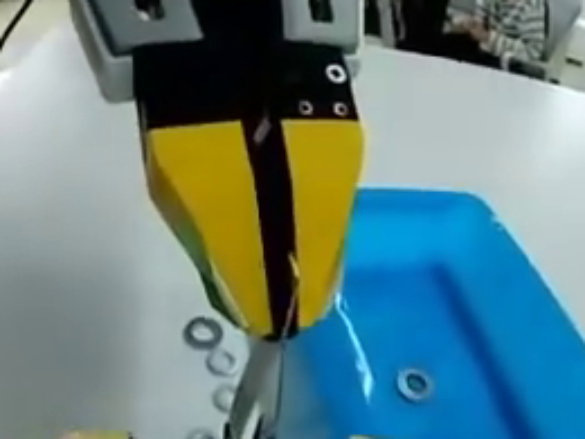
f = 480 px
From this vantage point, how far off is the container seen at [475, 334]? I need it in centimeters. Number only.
24.9
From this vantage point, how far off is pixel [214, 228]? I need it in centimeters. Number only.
9.6
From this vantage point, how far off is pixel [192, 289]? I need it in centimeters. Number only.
24.6
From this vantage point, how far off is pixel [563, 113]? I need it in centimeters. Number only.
65.7
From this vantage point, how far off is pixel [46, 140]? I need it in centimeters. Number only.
33.9
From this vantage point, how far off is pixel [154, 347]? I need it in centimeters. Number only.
21.2
